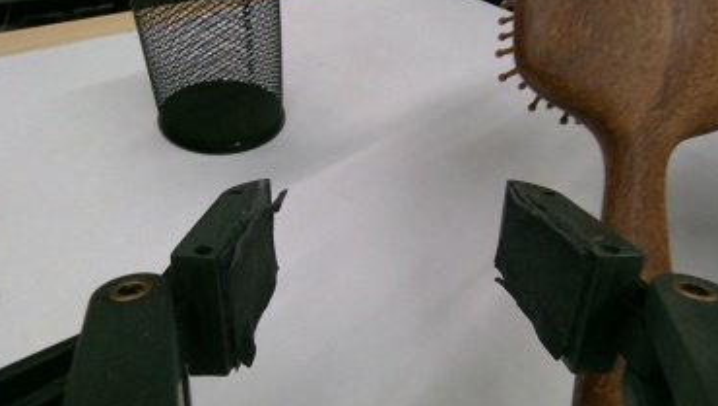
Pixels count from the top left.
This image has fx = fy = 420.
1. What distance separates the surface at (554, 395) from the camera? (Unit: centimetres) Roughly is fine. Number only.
17
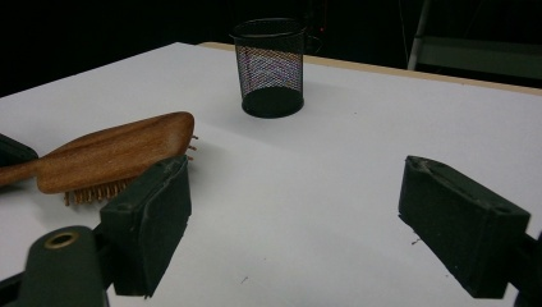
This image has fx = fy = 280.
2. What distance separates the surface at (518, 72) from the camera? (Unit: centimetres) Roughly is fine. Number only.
126
